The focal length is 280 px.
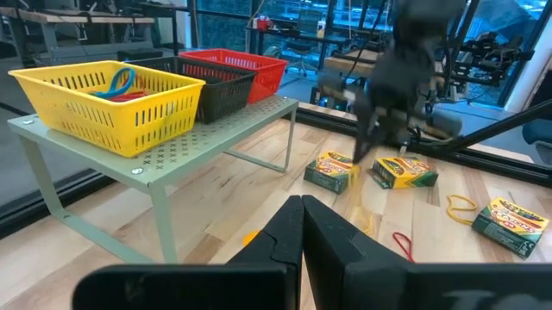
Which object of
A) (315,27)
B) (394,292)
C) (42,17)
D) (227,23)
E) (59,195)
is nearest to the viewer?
(394,292)

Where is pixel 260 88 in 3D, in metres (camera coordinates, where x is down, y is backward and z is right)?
(-0.109, -0.438, -0.027)

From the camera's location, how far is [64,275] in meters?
0.29

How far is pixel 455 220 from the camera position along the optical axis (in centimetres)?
44.8

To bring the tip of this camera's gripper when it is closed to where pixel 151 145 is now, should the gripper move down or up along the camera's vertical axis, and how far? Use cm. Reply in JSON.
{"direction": "up", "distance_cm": 3.1}

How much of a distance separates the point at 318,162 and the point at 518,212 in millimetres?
326

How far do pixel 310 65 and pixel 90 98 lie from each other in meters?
4.52

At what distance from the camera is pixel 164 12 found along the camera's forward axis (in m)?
3.87

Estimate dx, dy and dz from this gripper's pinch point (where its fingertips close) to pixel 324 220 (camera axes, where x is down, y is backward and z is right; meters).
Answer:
(-0.001, 0.028, 0.004)

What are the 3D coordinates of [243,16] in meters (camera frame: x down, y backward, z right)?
(-2.358, -4.642, -0.571)

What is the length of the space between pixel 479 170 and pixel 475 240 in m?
0.28

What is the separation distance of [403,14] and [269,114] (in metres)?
0.20

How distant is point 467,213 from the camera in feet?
1.54

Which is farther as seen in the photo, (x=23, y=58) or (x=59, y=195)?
(x=23, y=58)

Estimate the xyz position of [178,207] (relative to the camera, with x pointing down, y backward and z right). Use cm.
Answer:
(7.3, -40.8, -14.4)

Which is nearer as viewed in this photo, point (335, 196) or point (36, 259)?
point (36, 259)

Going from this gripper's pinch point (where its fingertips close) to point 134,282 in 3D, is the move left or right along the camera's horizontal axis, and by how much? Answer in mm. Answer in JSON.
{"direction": "left", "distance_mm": 28}

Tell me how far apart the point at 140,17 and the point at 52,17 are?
952mm

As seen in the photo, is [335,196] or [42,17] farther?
[42,17]

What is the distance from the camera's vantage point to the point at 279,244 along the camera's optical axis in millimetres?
66

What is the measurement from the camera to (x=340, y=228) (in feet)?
0.25

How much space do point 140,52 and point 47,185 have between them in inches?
142.07

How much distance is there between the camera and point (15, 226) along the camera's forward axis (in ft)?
1.11

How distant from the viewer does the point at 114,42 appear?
11.063 feet

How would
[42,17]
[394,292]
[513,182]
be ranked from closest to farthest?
[394,292]
[513,182]
[42,17]

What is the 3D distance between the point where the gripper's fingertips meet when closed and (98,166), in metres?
0.22

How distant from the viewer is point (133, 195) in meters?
0.42
